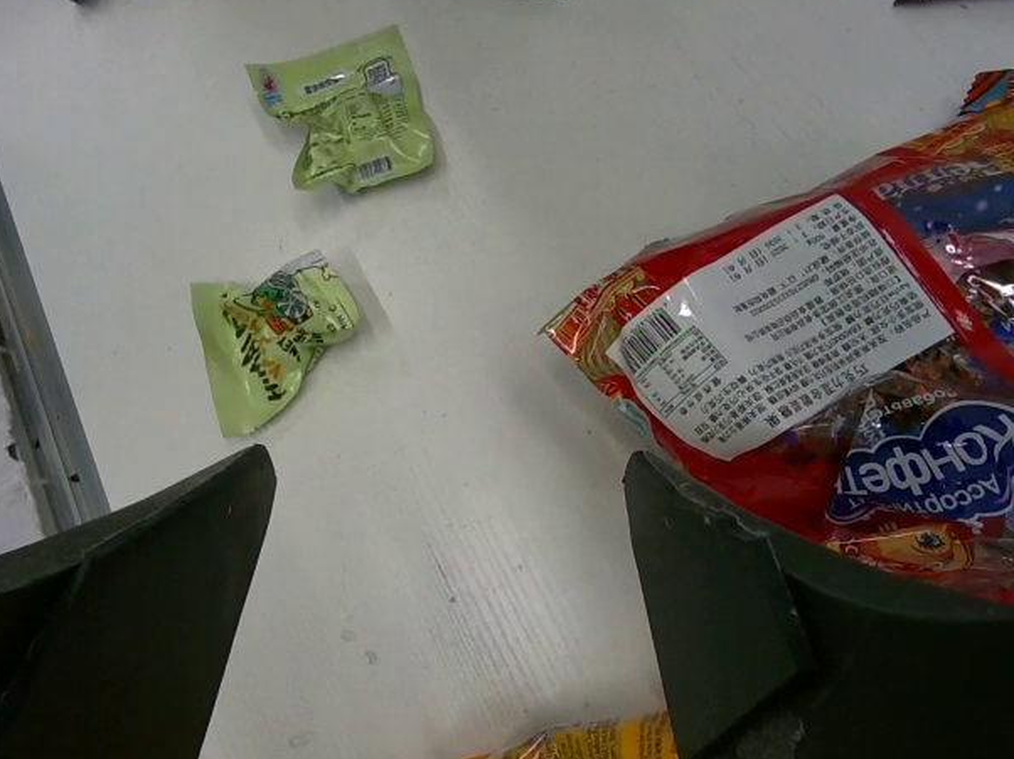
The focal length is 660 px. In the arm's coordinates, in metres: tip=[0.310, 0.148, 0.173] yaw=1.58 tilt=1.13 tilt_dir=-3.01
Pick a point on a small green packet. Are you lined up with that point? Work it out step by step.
Small green packet: pixel (352, 93)
Going straight down, the gripper lands at: (548, 507)
Error right in the picture ~ -0.101 m
Error up in the picture ~ 0.225 m
Picture right, in the arm's axes = (cos(yaw), sin(yaw)) = (cos(1.58), sin(1.58)) = (-0.009, 1.000)
Picture up, in the arm's axes = (-sin(yaw), cos(yaw)) = (-1.000, -0.009)
Move = error right * picture right + error up * picture up = -0.101 * (-0.009, 1.000) + 0.225 * (-1.000, -0.009) = (-0.224, -0.103) m
Target = tip + move = (0.310, 0.148) + (-0.224, -0.103) = (0.086, 0.045) m
Length of the move = sqrt((-0.224)**2 + (-0.103)**2) = 0.247 m
Lined up (within 0.02 m)? 0.247 >= 0.02, so no
